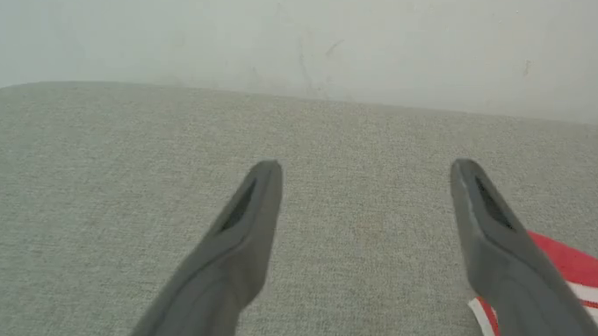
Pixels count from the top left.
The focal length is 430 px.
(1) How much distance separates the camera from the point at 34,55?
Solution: 55.8 centimeters
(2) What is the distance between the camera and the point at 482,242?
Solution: 7.7 centimeters
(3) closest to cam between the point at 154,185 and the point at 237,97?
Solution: the point at 154,185
